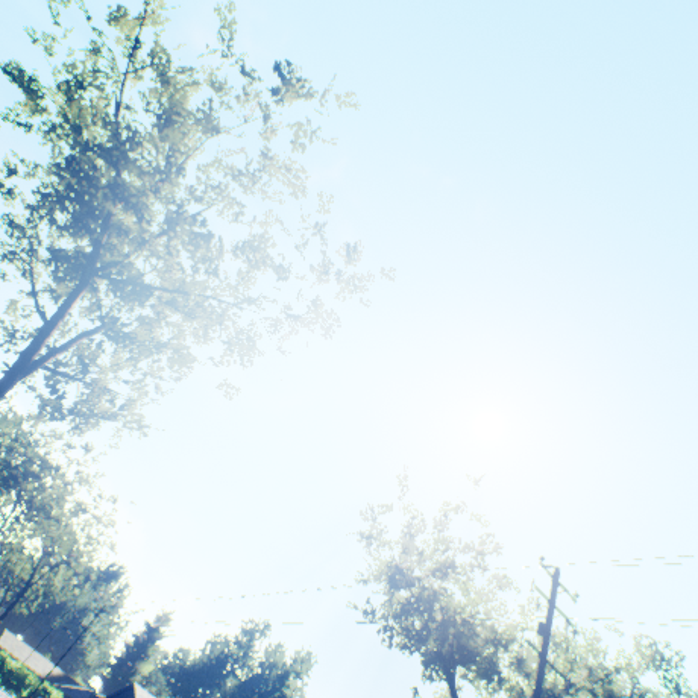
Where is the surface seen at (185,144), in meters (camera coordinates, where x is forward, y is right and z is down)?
(18.39, -6.12, -7.56)

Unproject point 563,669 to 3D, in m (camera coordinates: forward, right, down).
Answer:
(22.65, 10.22, 15.37)

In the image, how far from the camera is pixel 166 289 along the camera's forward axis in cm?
1900

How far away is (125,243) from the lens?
70.3 ft

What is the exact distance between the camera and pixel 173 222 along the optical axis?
650 inches

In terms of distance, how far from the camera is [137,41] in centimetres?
1832

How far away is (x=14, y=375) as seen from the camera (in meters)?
17.0

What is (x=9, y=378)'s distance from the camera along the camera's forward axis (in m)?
16.9

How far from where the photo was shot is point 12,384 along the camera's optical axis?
55.8ft

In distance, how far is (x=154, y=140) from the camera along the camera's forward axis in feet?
65.4

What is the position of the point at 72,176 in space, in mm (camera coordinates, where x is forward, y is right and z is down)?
(19716, -11227, -6915)

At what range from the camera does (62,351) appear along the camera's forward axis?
19.4m
